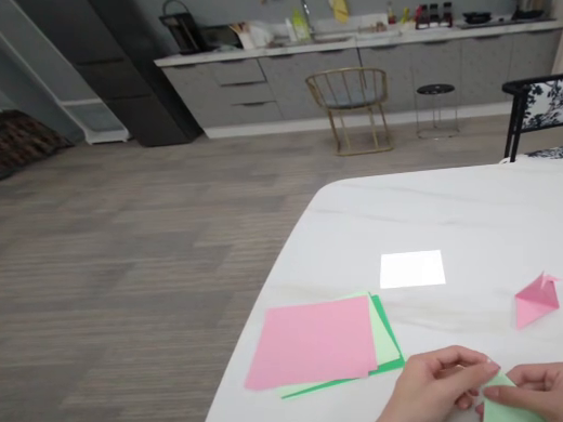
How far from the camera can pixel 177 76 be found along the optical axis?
3.92 m

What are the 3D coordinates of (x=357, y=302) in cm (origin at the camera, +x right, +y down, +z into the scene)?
(10.0, 17.0, 46.7)

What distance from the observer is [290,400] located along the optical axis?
361mm

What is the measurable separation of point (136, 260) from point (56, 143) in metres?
3.13

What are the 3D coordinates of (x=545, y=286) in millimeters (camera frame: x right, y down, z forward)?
(313, 116, 333)

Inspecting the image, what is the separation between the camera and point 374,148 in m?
2.89

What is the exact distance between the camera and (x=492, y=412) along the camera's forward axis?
0.21m

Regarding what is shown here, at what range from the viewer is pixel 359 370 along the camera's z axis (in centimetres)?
35.9

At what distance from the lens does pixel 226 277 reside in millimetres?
1725

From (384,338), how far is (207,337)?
114.8 cm

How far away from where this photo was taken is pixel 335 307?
47.2cm

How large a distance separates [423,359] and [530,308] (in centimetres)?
19.4

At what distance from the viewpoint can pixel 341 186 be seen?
0.80 m

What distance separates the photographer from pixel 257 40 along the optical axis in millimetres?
3553

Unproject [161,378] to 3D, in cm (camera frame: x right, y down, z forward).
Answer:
(-40.0, 76.8, 128.4)
